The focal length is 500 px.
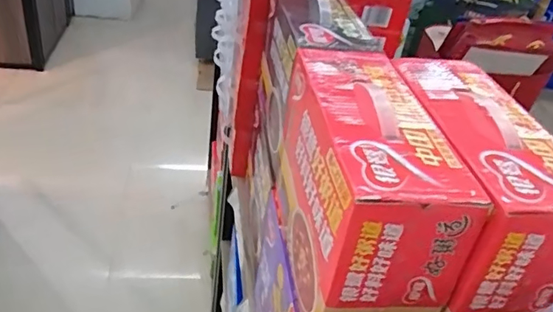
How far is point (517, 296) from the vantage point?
0.438m

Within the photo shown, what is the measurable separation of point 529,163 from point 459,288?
0.124m

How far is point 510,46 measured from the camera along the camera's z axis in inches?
46.18

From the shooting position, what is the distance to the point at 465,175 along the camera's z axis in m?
0.413

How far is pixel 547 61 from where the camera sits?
3.914 ft

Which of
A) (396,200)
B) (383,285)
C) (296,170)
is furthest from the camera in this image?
(296,170)

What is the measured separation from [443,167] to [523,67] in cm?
93.7

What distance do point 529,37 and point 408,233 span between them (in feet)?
3.192

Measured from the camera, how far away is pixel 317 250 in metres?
0.462

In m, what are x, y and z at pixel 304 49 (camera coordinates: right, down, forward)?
(0.033, -0.126, 0.592)

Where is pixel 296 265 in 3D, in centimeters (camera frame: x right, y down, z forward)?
(2.1, 11.7, 53.5)

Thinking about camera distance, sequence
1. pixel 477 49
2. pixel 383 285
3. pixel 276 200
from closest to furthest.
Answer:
pixel 383 285
pixel 276 200
pixel 477 49

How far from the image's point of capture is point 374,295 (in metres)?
0.426

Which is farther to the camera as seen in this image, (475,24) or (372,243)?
(475,24)

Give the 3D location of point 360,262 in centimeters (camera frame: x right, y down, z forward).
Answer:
(6.7, 8.4, 40.1)

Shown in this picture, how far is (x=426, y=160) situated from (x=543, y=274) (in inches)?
5.28

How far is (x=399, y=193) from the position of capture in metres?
0.379

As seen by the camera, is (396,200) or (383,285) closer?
(396,200)

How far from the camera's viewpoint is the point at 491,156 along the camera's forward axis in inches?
17.19

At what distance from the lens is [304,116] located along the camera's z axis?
524 millimetres

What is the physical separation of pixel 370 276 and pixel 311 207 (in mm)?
104

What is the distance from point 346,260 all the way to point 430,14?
1481 millimetres

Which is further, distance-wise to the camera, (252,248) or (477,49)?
(477,49)
